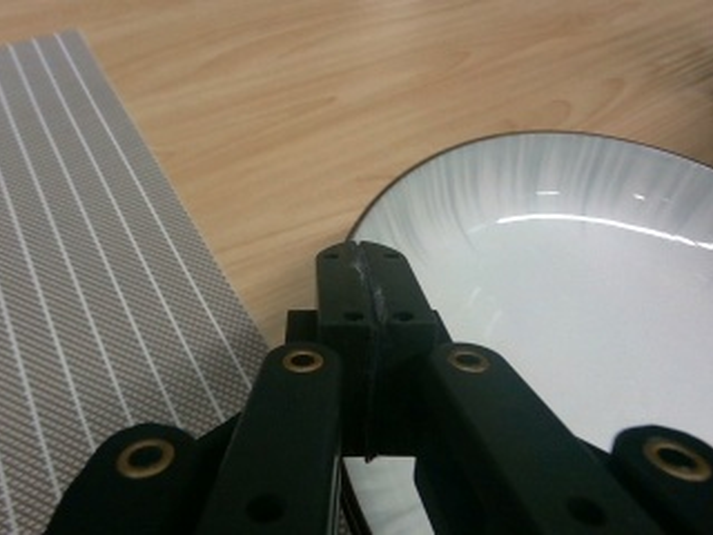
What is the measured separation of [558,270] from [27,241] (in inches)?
8.27

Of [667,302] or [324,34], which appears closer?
[667,302]

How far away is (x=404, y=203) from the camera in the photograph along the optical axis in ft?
0.575

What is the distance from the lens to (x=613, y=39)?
33.3 cm

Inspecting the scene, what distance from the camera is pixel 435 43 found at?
304 mm

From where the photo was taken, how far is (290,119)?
9.62 inches

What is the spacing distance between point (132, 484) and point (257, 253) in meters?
0.146

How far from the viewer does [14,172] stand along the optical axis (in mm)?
199

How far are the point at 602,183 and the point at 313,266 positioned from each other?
123 mm

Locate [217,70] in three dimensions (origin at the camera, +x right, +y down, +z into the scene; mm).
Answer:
(-77, -110, 261)

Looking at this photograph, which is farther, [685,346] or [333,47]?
[333,47]

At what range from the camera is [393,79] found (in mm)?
275

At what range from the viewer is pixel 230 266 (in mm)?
187

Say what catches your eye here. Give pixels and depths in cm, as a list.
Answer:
- plate (575, 290): 19.4 cm

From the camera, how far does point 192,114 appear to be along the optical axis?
0.236m

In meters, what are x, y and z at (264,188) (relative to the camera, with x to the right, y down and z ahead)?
(-0.042, -0.035, 0.214)

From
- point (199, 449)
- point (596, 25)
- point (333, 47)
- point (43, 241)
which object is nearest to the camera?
point (199, 449)

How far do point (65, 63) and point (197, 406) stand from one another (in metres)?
0.211
